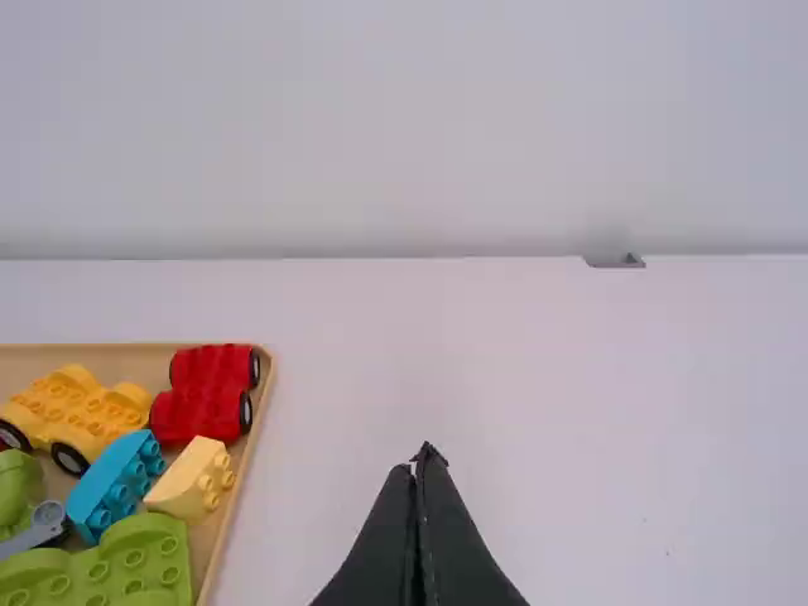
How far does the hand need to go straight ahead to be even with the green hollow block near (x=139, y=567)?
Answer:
~8.9 cm
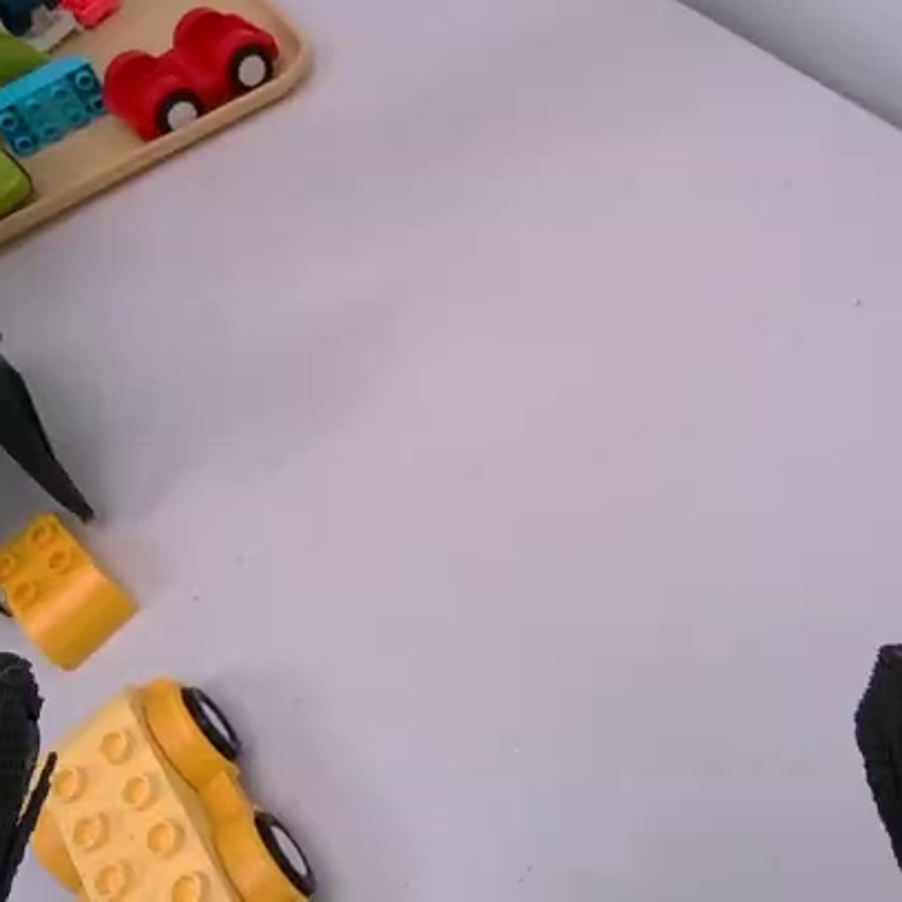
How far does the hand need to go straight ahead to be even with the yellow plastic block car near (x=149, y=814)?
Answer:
~9.2 cm
